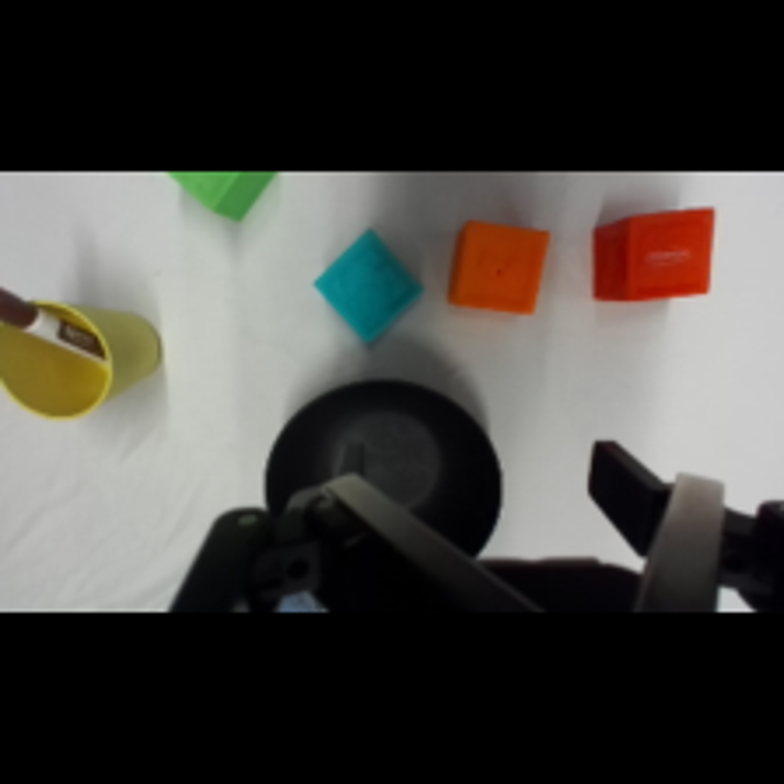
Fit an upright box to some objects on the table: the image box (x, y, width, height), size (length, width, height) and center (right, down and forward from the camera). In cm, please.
1. red cube: [595, 210, 119, 91]; [5.9, 5.3, 5.2]; [18.1, -9.4, 30.5] cm

